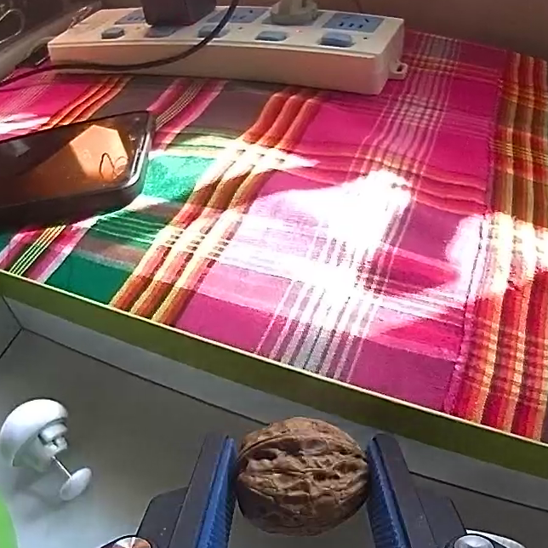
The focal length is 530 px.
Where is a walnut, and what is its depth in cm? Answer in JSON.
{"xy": [300, 478], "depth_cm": 10.4}
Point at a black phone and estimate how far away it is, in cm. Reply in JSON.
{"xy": [74, 171], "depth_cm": 23.1}
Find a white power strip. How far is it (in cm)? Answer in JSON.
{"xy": [352, 52], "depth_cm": 26.4}
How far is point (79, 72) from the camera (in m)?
0.336
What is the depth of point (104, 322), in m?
0.148
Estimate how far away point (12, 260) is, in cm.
20.9
